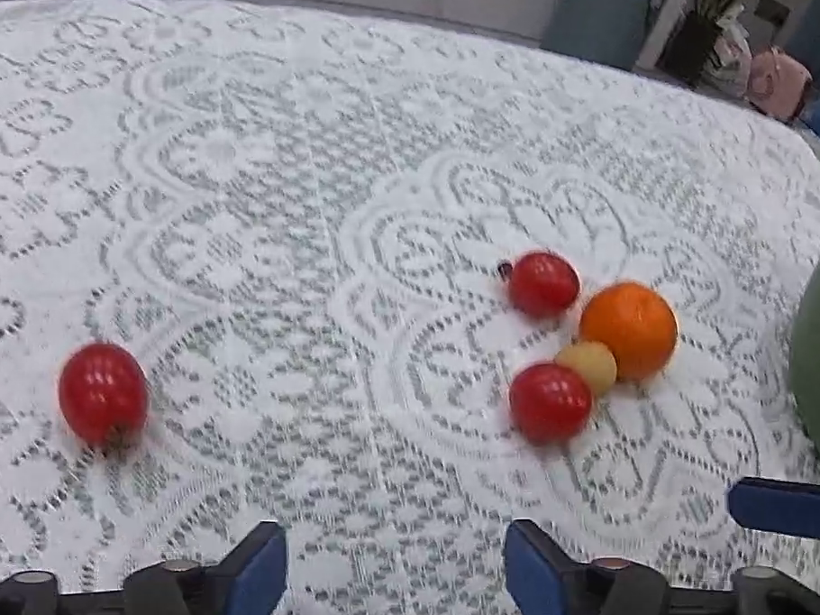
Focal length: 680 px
check: width of the big orange at [624, 316] < 2 cm? Write 1 for yes and 0 for no. -> 0
Need the closer of the big orange at [624, 316] and the red cherry tomato at [103, 381] to the camera. -> The red cherry tomato
If you measured straight from the big orange at [624, 316] to the red cherry tomato at [103, 381] with a ruler, what would you get? Round it. -> 20 cm
